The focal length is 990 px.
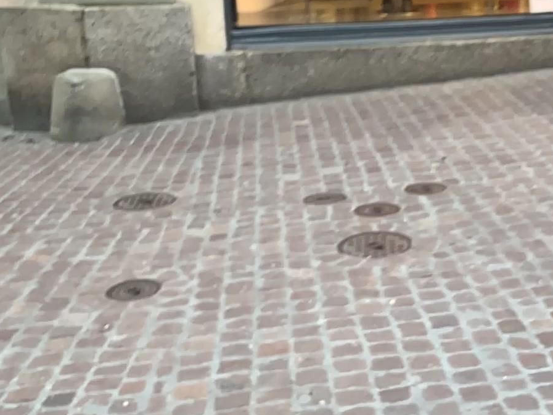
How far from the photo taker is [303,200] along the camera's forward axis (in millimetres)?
4494

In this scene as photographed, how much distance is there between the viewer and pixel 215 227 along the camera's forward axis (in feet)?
14.0

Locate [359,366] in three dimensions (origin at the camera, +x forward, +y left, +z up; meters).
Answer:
(2.85, -0.24, -0.46)

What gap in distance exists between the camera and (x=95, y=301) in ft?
11.8

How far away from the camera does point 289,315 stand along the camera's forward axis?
10.7 feet

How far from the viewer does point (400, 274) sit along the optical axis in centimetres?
350

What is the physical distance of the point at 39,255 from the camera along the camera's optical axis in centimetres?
415

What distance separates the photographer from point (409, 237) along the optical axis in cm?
386

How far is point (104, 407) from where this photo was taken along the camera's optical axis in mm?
2780

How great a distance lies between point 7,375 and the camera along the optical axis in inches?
120
